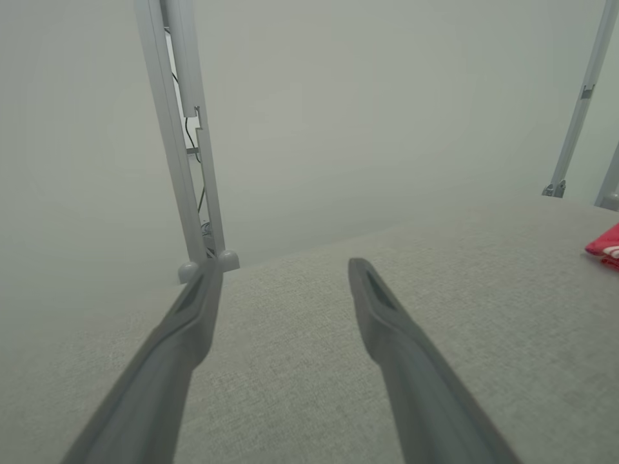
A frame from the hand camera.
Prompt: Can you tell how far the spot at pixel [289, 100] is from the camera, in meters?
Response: I'd estimate 0.554 m.

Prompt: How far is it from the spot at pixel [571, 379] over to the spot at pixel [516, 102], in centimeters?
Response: Close to 82.0 cm.

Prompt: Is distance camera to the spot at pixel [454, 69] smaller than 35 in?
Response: Yep

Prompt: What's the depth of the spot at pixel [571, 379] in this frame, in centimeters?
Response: Roughly 19.3 cm.

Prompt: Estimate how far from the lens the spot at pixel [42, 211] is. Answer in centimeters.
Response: About 43.6 cm from the camera.

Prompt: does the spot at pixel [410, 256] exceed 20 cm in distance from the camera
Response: Yep

